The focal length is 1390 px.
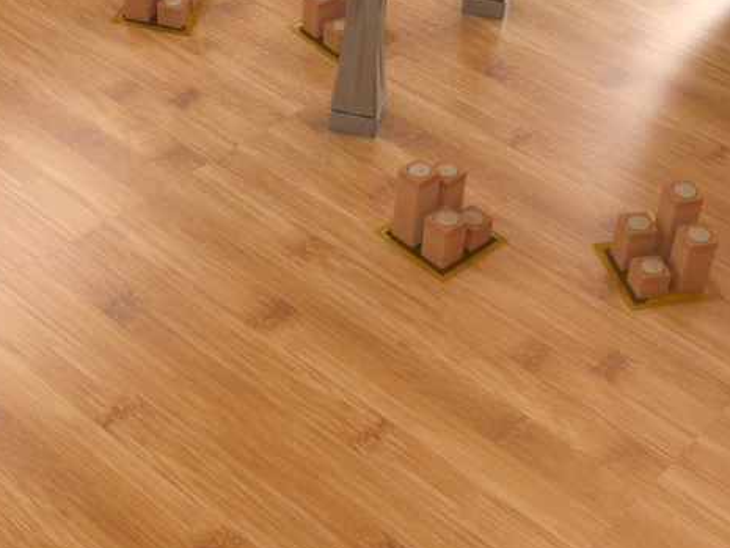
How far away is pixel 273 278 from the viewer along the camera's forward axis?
6.38 ft

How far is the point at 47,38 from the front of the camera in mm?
2349

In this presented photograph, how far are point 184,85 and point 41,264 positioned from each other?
1.56 ft

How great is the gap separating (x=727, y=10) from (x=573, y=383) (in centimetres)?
105

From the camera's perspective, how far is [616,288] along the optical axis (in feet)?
6.49

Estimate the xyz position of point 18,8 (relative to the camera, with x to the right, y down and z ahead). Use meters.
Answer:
(-0.61, -0.46, 2.41)

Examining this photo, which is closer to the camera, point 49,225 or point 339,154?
point 49,225

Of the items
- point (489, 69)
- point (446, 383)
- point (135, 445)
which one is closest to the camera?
point (135, 445)

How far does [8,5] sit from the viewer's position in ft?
7.93

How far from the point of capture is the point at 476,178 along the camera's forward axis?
7.03 feet

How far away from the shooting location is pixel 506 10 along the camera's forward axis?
250cm

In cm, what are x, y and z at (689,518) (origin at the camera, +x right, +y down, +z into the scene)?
(39, 29, 168)

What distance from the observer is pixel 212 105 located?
88.0 inches

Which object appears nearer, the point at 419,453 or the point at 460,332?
the point at 419,453

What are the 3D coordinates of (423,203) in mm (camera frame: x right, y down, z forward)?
(82, -100, 1962)

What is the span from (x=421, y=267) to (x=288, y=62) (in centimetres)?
55

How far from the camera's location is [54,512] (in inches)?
64.0

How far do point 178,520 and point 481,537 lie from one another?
1.16 feet

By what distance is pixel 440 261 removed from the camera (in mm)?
1971

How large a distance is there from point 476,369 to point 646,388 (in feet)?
0.73

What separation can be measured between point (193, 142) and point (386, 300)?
45cm

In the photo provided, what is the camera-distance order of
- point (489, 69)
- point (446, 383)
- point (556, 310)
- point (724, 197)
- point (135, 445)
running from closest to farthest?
point (135, 445) → point (446, 383) → point (556, 310) → point (724, 197) → point (489, 69)

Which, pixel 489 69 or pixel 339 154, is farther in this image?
pixel 489 69
